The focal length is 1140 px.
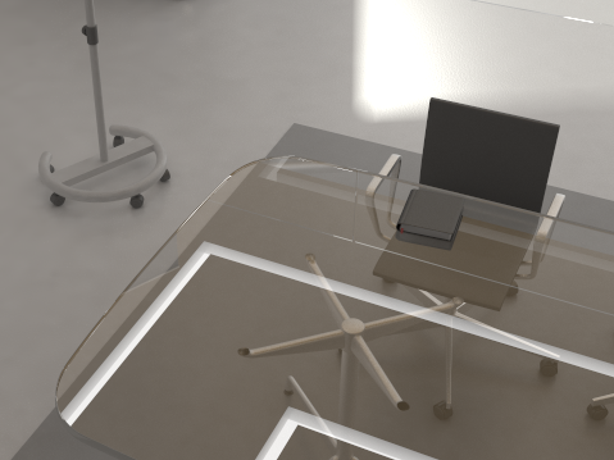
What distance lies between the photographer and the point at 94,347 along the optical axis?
2.93 meters

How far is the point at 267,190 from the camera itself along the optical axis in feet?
11.5

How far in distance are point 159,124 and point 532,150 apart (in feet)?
6.49

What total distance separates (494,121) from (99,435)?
1.74m

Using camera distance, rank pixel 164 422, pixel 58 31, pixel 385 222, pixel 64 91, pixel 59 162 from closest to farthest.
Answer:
pixel 164 422 → pixel 385 222 → pixel 59 162 → pixel 64 91 → pixel 58 31

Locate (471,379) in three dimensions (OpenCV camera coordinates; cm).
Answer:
(40, 37, 289)

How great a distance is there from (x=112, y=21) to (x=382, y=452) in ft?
12.6

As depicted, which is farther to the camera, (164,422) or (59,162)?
(59,162)

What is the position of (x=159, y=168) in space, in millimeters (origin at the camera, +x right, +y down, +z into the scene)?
(-610, -255, 4668)

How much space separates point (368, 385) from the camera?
2.87 m

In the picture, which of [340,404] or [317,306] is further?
[317,306]

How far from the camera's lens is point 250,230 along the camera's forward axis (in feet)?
11.0

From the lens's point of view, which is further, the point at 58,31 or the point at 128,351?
the point at 58,31

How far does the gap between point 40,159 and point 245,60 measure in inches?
52.7

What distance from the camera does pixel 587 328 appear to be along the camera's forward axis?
3055 mm

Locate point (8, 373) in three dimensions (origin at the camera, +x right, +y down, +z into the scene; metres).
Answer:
(-1.03, 0.50, 3.86)

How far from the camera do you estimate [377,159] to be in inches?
195

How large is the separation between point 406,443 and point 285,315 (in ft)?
1.72

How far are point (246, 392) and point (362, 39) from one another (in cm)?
331

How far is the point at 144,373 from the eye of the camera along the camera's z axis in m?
2.87

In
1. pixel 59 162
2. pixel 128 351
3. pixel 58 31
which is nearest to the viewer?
pixel 128 351

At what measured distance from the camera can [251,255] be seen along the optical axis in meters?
3.26

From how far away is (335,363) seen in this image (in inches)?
115
